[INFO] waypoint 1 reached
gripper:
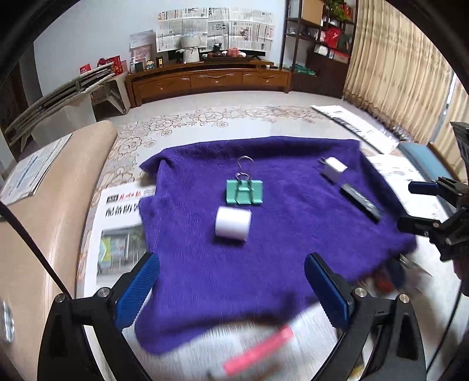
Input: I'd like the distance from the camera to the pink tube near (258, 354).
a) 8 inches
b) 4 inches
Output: b)
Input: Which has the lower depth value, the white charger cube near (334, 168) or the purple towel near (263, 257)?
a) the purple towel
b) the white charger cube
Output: a)
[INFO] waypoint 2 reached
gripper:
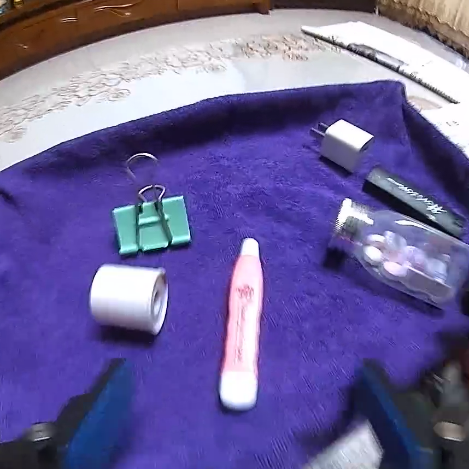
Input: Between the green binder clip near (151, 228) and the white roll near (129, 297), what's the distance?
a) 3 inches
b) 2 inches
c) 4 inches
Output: b)
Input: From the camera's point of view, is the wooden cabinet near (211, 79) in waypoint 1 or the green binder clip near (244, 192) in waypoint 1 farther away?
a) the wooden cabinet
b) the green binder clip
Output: a)
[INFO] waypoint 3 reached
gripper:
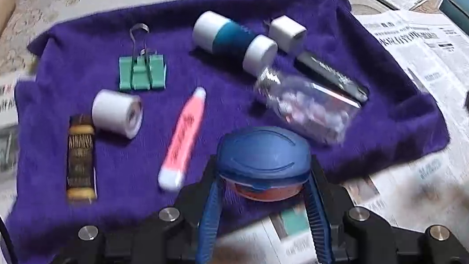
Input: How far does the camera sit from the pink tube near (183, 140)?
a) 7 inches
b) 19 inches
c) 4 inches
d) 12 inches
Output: a)
